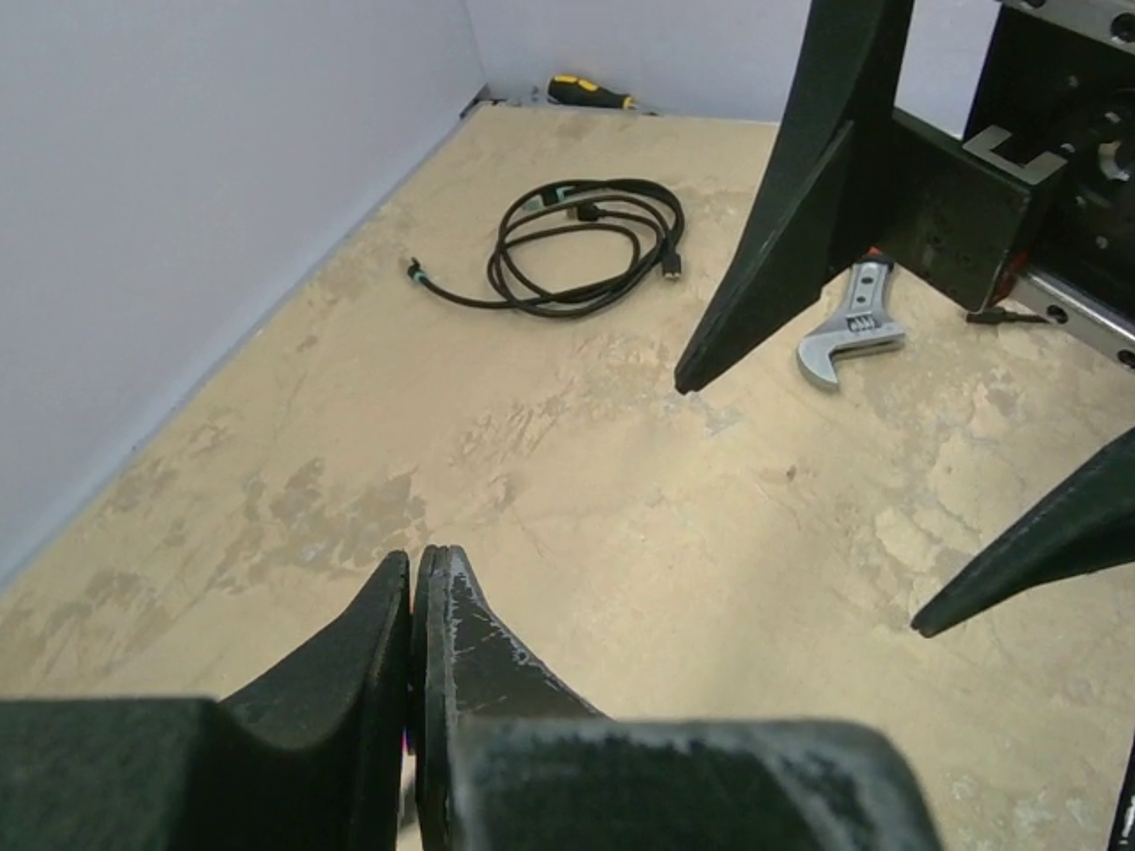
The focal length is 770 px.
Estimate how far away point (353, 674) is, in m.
0.084
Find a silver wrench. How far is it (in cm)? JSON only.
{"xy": [862, 332], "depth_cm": 51.6}
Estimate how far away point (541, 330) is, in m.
0.636
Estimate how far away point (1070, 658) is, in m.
0.373
